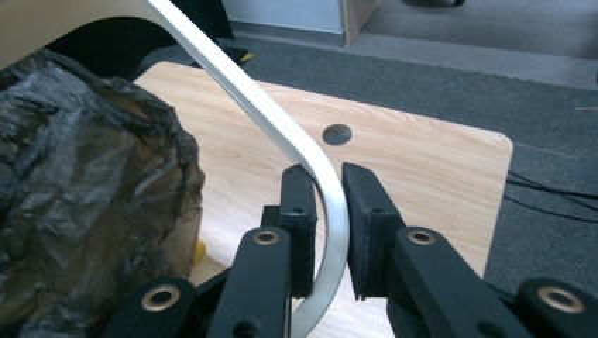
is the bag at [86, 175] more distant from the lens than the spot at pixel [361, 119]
No.
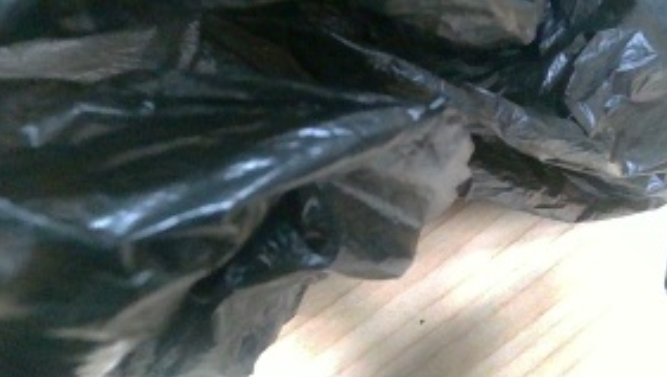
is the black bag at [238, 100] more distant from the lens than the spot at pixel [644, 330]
No.
